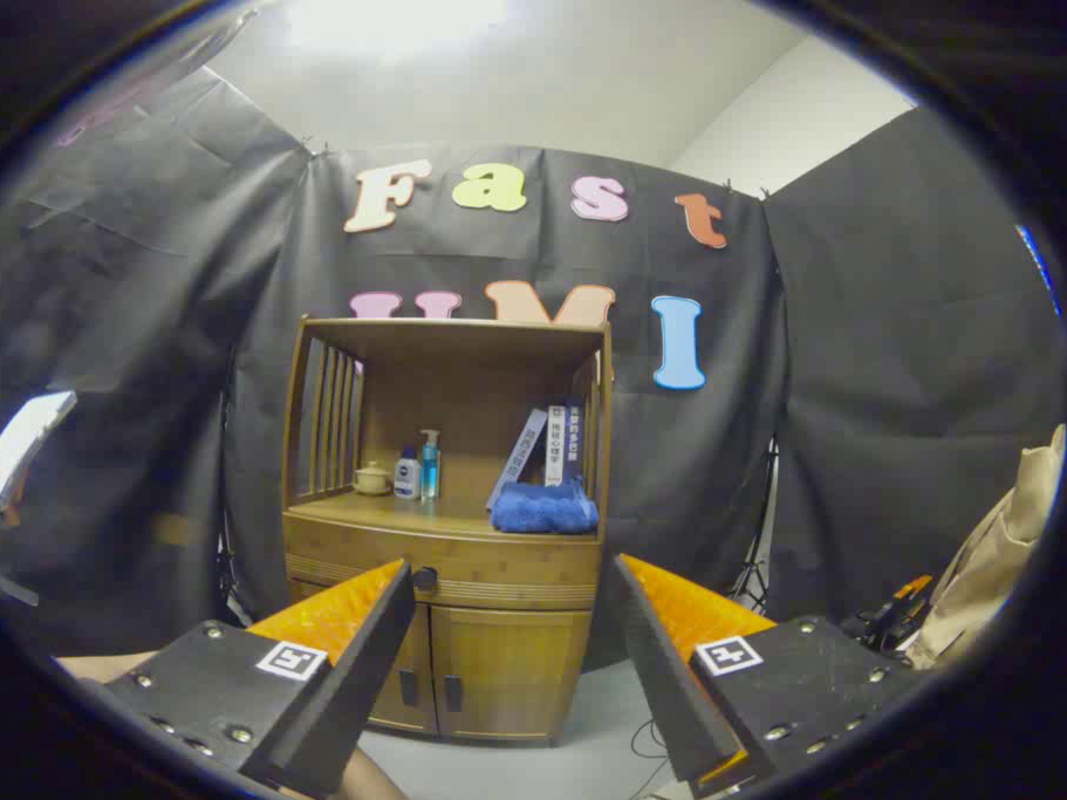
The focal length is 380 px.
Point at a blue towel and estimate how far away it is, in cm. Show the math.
Pixel: (546, 510)
Opposite edges: (493, 506), (595, 506)
Size in pixels = 595 - 493 = 102 px
Actual size ~ 16.4 cm
Depth = focal length * actual size / size in pixels = 380 * 16.4 / 102 = 61.1 cm
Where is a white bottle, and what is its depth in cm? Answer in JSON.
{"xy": [405, 471], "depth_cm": 85.7}
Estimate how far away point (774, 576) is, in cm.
95.3
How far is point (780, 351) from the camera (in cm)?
102.2
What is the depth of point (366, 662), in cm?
7.7
